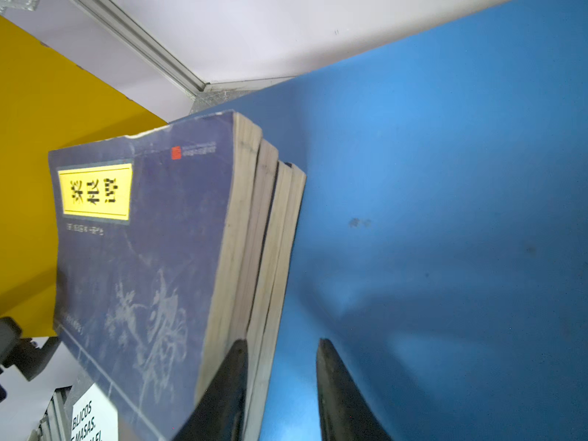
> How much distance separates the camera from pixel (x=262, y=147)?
approx. 10.9cm
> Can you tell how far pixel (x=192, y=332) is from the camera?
approx. 9.6cm
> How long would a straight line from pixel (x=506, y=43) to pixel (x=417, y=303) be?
approx. 10.2cm
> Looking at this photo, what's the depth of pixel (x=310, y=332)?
approx. 11.5cm
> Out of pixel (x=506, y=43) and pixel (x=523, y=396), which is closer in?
pixel (x=523, y=396)
